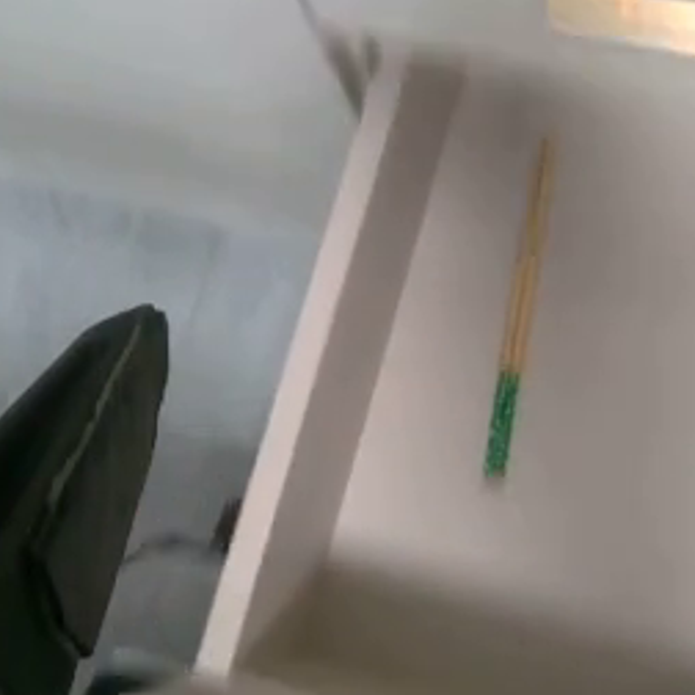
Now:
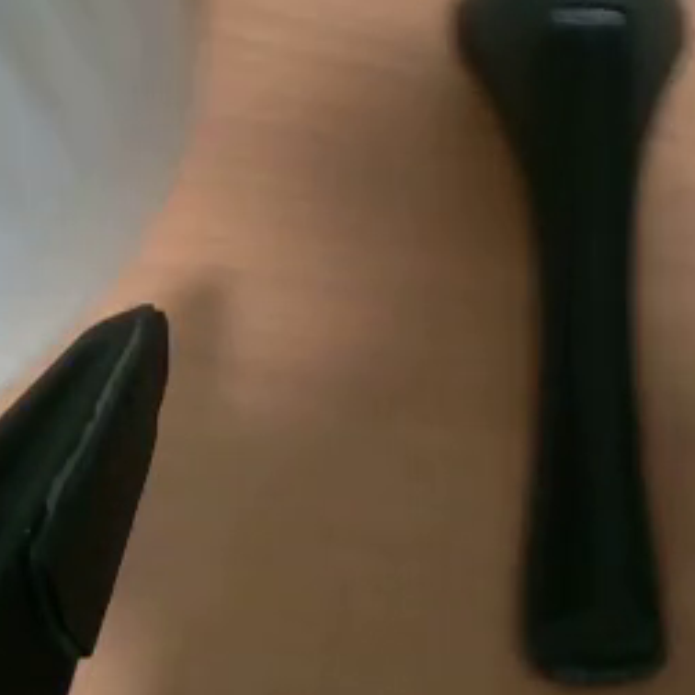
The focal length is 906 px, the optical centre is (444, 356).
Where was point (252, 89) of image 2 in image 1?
out of view
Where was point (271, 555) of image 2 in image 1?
out of view
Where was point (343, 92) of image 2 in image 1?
out of view
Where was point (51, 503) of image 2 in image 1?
on the gripper
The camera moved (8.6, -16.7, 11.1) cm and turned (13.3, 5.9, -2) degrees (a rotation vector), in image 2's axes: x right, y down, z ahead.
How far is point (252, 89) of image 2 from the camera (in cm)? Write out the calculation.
In image 1: out of view, so can't triangulate
Estimated depth ≈ 17.2 cm
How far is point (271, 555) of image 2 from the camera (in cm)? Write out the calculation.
In image 1: out of view, so can't triangulate
Estimated depth ≈ 13.6 cm
